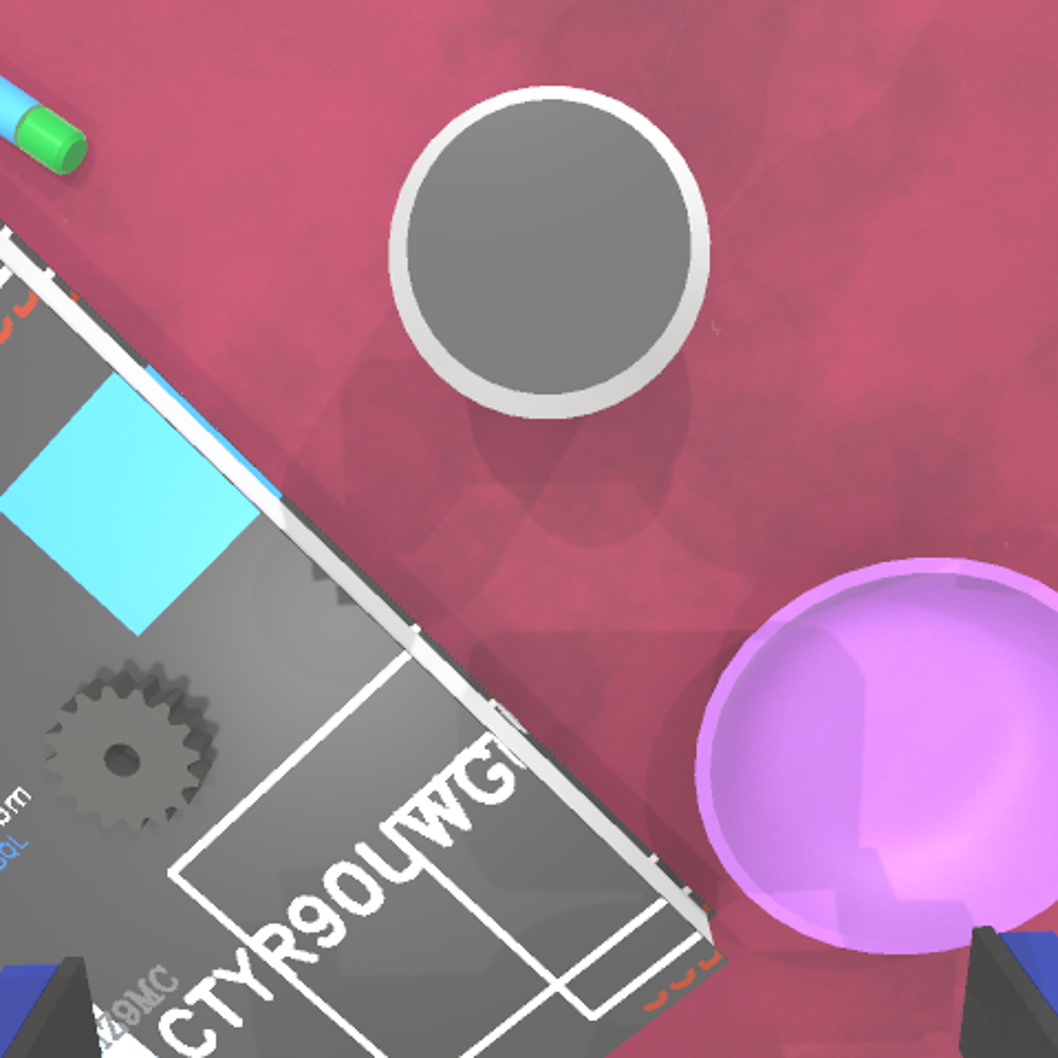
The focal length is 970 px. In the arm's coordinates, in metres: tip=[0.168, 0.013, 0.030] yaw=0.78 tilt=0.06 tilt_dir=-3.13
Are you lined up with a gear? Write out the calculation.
Gear: pixel (122, 774)
Going straight down, the gripper lands at: (538, 671)
Gap right in the image: about -0.084 m
Gap up in the image: about -0.011 m
Image right, in the arm's axes = (cos(yaw), sin(yaw)) = (cos(0.78), sin(0.78)) = (0.711, 0.703)
Image up, in the arm's axes = (-sin(yaw), cos(yaw)) = (-0.703, 0.711)
Move = gap right * image right + gap up * image up = -0.084 * (0.711, 0.703) + (-0.011) * (-0.703, 0.711) = (-0.052, -0.067) m
Goal = tip + move = (0.168, 0.013) + (-0.052, -0.067) = (0.116, -0.054) m
Distance to move = sqrt((-0.052)^2 + (-0.067)^2) = 0.085 m
Lined up (within 0.02 m)? 0.085 >= 0.02, so no
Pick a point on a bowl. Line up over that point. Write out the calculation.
Bowl: pixel (918, 754)
Going straight down, the gripper lands at: (538, 671)
Gap right in the image: about 0.081 m
Gap up in the image: about -0.019 m
Image right, in the arm's axes = (cos(yaw), sin(yaw)) = (cos(0.78), sin(0.78)) = (0.711, 0.703)
Image up, in the arm's axes = (-sin(yaw), cos(yaw)) = (-0.703, 0.711)
Move = gap right * image right + gap up * image up = 0.081 * (0.711, 0.703) + (-0.019) * (-0.703, 0.711) = (0.071, 0.043) m
Goal = tip + move = (0.168, 0.013) + (0.071, 0.043) = (0.239, 0.056) m
Distance to move = sqrt(0.071^2 + 0.043^2) = 0.083 m
Lined up already (within 0.02 m)? 0.083 >= 0.02, so no
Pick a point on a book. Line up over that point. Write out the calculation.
Book: pixel (175, 558)
Going straight down, the gripper lands at: (538, 671)
Gap right in the image: about -0.071 m
Gap up in the image: about 0.032 m
Image right, in the arm's axes = (cos(yaw), sin(yaw)) = (cos(0.78), sin(0.78)) = (0.711, 0.703)
Image up, in the arm's axes = (-sin(yaw), cos(yaw)) = (-0.703, 0.711)
Move = gap right * image right + gap up * image up = -0.071 * (0.711, 0.703) + 0.032 * (-0.703, 0.711) = (-0.073, -0.027) m
Goal = tip + move = (0.168, 0.013) + (-0.073, -0.027) = (0.095, -0.014) m
Distance to move = sqrt((-0.073)^2 + (-0.027)^2) = 0.078 m
Lined up already (within 0.02 m)? 0.078 >= 0.02, so no
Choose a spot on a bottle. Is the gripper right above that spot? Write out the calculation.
Bottle: pixel (549, 252)
Going straight down, the gripper lands at: (538, 671)
Gap right in the image: about 0.004 m
Gap up in the image: about 0.086 m
Image right, in the arm's axes = (cos(yaw), sin(yaw)) = (cos(0.78), sin(0.78)) = (0.711, 0.703)
Image up, in the arm's axes = (-sin(yaw), cos(yaw)) = (-0.703, 0.711)
Move = gap right * image right + gap up * image up = 0.004 * (0.711, 0.703) + 0.086 * (-0.703, 0.711) = (-0.058, 0.064) m
Goal = tip + move = (0.168, 0.013) + (-0.058, 0.064) = (0.110, 0.077) m
Distance to move = sqrt((-0.058)^2 + 0.064^2) = 0.086 m
Lined up (within 0.02 m)? 0.086 >= 0.02, so no
